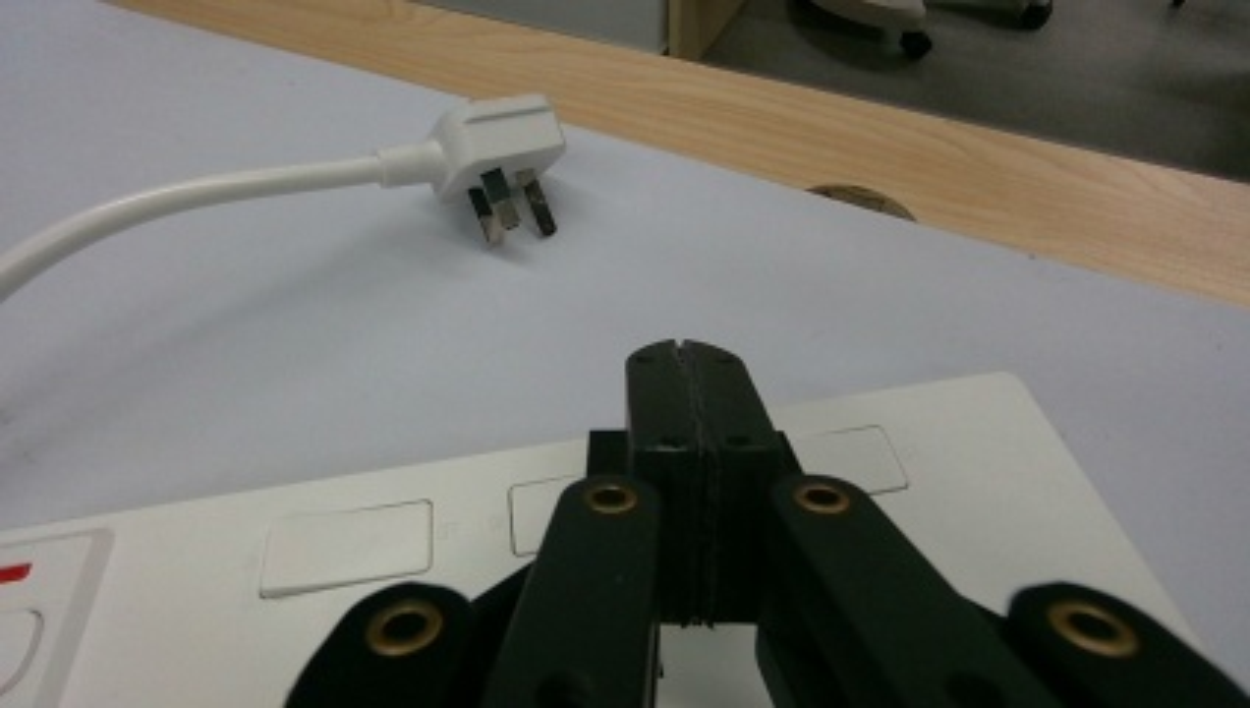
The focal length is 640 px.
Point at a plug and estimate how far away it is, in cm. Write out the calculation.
Position in the image: (493, 146)
Edge pixels: (385, 184), (551, 164)
Apparent span = √((551 - 385)² + (184 - 164)²) = 167 px
True span ≈ 4.9 cm
Distance from the camera = focal length × true span / apparent span = 640 × 4.9 / 167 = 18.8 cm
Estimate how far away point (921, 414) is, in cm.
12.7
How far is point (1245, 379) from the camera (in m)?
0.16
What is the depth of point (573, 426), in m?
0.16
